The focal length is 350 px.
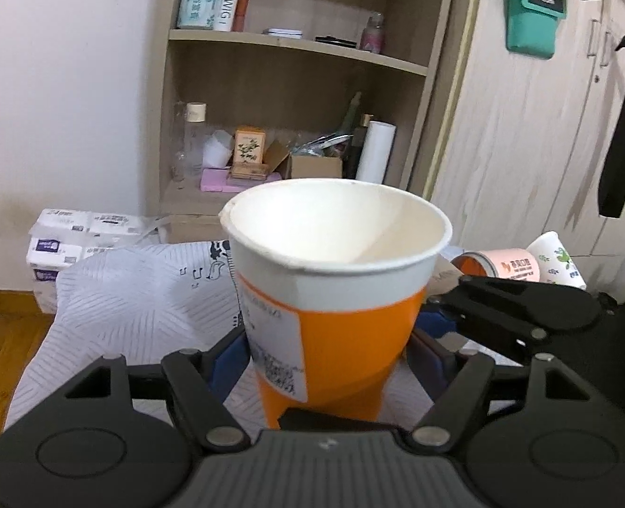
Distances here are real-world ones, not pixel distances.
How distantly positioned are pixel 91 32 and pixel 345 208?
964mm

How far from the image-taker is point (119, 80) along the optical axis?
73.9cm

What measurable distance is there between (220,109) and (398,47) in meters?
0.445

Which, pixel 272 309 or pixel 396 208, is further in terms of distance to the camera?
pixel 396 208

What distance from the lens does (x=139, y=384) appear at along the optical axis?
0.285 feet

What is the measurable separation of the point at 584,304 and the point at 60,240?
0.871 meters

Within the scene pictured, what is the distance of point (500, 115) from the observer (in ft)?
1.887

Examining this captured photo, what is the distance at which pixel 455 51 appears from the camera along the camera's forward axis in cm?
52.0

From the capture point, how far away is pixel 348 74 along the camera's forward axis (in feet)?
2.628

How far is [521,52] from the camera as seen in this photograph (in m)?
0.503

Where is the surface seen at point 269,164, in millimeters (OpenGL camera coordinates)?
(-97, 204, -776)

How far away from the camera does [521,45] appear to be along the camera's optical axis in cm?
48.2

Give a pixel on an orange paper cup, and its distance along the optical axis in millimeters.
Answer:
[344,334], 102 millimeters

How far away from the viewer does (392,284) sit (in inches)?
3.74

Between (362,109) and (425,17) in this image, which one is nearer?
(425,17)

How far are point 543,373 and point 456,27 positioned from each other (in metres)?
0.652

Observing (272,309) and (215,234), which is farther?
(215,234)

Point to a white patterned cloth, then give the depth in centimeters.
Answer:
[133, 301], 25.6 centimeters

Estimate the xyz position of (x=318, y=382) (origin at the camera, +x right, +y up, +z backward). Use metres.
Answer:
(0.002, -0.044, -0.114)
